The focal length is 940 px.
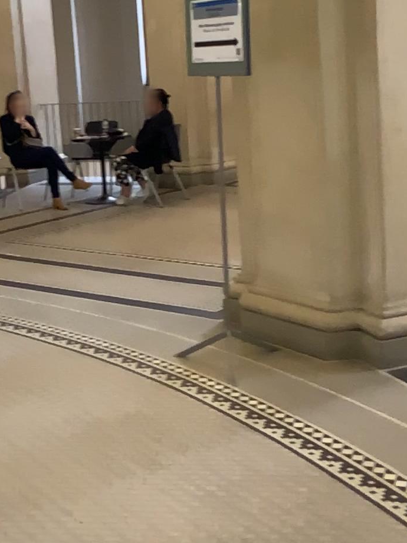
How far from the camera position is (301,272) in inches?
186

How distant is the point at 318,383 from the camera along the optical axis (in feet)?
14.2

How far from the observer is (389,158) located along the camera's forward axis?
4402mm

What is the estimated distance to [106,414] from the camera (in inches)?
161

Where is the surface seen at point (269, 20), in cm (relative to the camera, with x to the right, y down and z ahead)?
(32, -120, 442)

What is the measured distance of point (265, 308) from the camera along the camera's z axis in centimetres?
486

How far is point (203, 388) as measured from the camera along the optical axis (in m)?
4.34

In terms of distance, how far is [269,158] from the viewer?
4592 mm

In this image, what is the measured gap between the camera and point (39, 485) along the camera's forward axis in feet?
11.4

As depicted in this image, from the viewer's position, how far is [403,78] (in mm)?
4355
